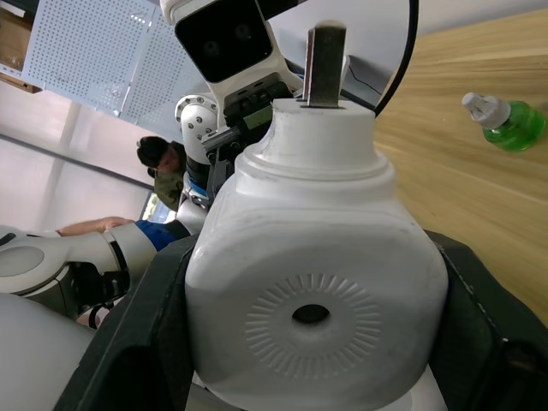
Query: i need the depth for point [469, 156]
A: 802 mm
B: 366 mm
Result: B
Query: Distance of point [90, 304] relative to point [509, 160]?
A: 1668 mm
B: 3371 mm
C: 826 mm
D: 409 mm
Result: D
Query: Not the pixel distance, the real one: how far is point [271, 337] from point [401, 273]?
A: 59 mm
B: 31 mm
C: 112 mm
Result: B
